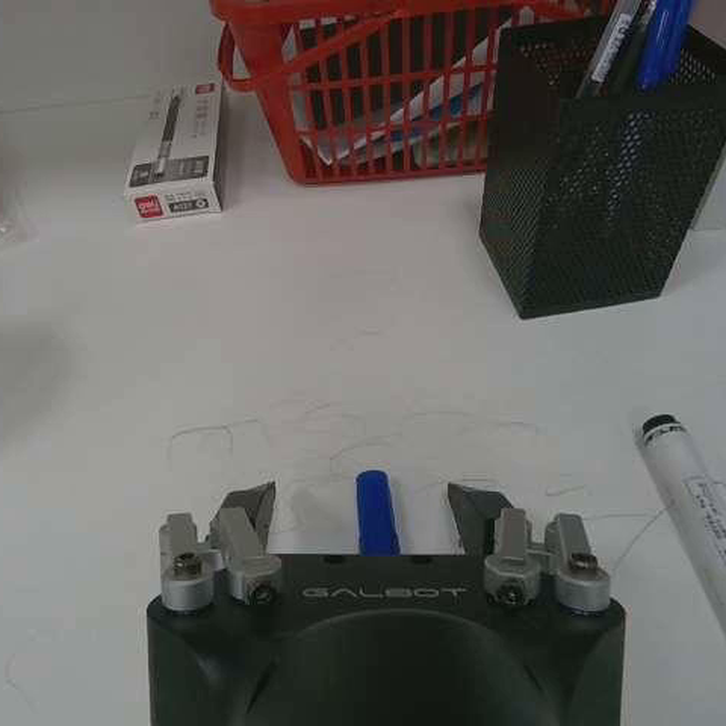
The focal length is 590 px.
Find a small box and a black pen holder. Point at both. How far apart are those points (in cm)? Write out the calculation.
Small box: at (176, 177), depth ≈ 36.6 cm
Black pen holder: at (595, 180), depth ≈ 23.4 cm
Offset in the image plane ≈ 20.7 cm
Depth offset = 36.6 - 23.4 = 13.2 cm
Distance = √(offset in the image plane² + depth offset²) = √(20.7² + 13.2²) = 24.6 cm
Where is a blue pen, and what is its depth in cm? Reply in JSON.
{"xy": [652, 61], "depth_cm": 24.4}
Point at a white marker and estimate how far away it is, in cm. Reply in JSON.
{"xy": [716, 548], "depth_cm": 19.8}
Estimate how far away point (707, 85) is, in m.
0.21
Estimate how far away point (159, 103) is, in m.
0.44
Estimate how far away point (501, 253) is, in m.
0.30
